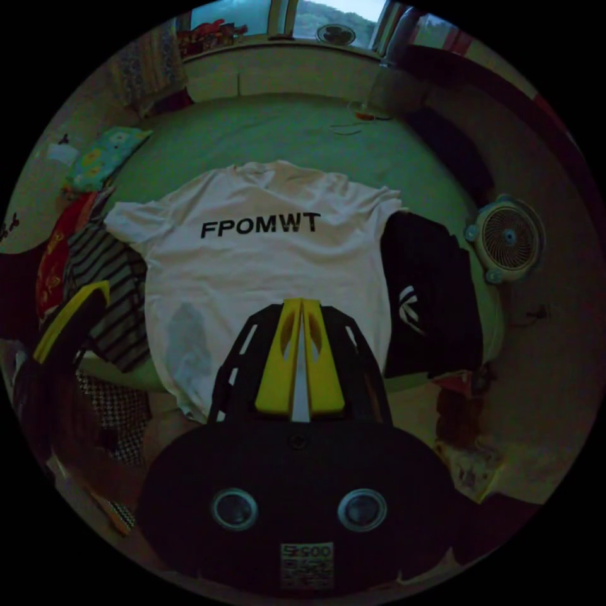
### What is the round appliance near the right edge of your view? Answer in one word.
Fan

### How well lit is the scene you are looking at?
It is quite dim, with most of the daylight coming from the window at the top.

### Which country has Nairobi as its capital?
Nairobi is the capital of Kenya.

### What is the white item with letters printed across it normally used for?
Wearing on the upper body

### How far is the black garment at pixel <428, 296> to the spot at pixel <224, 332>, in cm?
51.4 cm

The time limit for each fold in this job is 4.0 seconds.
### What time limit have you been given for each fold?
4.0 seconds

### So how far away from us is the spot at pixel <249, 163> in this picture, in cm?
49.2 cm

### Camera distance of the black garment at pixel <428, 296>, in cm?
37.3 cm

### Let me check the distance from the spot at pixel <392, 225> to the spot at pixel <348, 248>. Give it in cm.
14.3 cm

